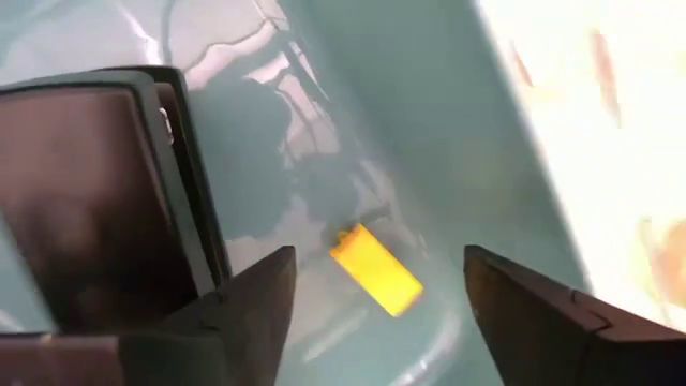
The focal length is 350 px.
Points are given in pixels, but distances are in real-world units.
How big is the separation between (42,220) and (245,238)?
0.073 meters

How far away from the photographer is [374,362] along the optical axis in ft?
0.563

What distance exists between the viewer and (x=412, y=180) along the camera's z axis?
156 millimetres

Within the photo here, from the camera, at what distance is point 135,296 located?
3.15 inches

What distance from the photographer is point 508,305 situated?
0.267 ft

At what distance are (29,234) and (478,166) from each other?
161 millimetres

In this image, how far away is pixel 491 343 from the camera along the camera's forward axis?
90 millimetres

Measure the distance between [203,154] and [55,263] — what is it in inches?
2.48

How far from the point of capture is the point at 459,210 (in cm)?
16.8

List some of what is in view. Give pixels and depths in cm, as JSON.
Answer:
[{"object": "dark bar-shaped Stapler", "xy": [97, 193], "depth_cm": 7.2}, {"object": "small yellow block", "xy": [375, 267], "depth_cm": 14.7}]

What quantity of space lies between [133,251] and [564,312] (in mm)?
90

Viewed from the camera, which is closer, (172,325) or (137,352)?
(137,352)

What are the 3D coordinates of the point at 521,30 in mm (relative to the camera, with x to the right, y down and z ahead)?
(81, -76, 158)

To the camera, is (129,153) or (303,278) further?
(303,278)

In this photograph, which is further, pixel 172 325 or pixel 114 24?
pixel 114 24

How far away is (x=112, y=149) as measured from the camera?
71mm

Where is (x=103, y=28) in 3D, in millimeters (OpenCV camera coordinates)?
(-78, -54, 111)

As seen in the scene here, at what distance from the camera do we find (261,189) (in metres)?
0.137
